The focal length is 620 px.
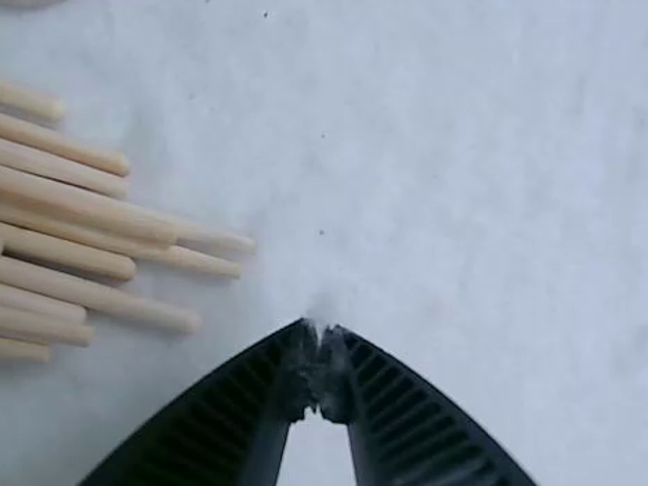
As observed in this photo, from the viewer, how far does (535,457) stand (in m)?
0.17

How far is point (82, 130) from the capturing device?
15.6cm

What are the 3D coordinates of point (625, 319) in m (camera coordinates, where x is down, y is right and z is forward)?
(0.023, 0.091, 0.184)

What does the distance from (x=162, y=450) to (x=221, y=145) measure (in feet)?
0.28

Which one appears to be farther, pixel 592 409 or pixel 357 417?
pixel 592 409

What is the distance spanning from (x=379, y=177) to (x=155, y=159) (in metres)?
0.06

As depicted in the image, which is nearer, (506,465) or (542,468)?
(506,465)

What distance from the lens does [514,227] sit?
0.593 feet

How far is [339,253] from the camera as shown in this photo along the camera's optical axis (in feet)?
0.54

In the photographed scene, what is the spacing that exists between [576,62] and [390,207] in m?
0.08

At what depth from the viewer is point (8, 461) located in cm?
13.6

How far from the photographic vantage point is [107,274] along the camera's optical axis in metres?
0.15

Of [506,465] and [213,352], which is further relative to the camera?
[213,352]

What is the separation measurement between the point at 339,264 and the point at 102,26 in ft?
0.28

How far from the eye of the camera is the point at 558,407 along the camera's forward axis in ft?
0.56

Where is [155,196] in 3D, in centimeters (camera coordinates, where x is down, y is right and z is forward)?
(-1.1, -4.1, 15.7)

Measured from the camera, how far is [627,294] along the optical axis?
18.6 cm

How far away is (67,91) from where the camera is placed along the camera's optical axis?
157 mm

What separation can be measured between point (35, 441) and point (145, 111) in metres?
0.08

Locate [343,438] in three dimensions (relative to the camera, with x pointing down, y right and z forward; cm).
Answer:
(5.0, 0.5, 15.6)

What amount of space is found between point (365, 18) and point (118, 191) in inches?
3.37
